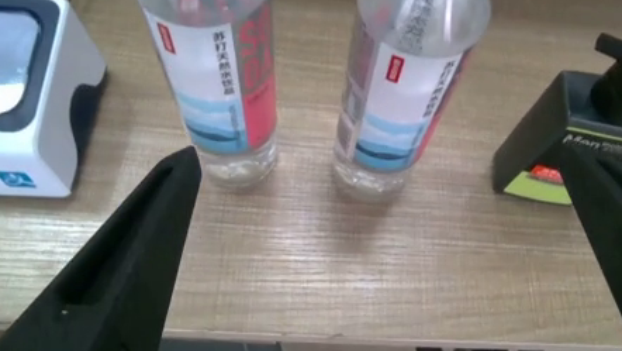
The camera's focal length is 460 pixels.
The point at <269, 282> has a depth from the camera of 29.4 cm.
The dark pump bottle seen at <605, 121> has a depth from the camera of 23.8 cm.
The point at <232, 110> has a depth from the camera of 24.2 cm.
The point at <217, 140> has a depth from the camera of 26.7 cm.
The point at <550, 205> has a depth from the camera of 32.6 cm.
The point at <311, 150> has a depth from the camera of 34.0 cm.
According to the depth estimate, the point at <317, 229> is 31.2 cm from the camera.
